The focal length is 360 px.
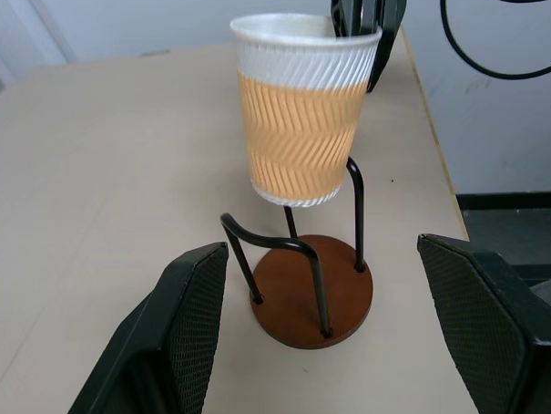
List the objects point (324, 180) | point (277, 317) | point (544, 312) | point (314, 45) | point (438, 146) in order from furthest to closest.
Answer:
point (438, 146) → point (277, 317) → point (324, 180) → point (314, 45) → point (544, 312)

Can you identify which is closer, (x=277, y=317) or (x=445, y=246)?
(x=445, y=246)

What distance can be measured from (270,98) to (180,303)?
0.447 feet

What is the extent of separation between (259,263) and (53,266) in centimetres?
21.6

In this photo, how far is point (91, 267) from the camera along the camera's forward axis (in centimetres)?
35.0

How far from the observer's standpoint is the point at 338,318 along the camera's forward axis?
267 millimetres

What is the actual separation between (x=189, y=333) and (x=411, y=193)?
31.7 cm

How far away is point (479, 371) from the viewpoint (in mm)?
73

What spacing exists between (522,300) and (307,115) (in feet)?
0.452

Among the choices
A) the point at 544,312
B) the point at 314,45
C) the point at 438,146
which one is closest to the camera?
the point at 544,312

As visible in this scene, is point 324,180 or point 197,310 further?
point 324,180

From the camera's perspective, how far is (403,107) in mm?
433

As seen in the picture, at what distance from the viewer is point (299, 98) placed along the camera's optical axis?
17.7cm

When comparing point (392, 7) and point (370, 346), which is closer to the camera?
point (392, 7)

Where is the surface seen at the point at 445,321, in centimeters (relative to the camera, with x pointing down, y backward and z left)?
(2.9, -8.9, -4.3)

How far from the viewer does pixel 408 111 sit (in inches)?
16.82

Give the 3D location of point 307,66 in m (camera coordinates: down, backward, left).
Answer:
(-0.066, -0.166, -0.015)

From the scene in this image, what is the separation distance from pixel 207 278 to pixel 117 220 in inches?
13.23

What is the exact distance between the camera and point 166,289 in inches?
2.87

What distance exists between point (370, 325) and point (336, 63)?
0.197 m

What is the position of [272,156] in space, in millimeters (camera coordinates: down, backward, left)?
(-29, -205, 2)

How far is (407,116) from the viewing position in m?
0.423

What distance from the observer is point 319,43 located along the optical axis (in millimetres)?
159
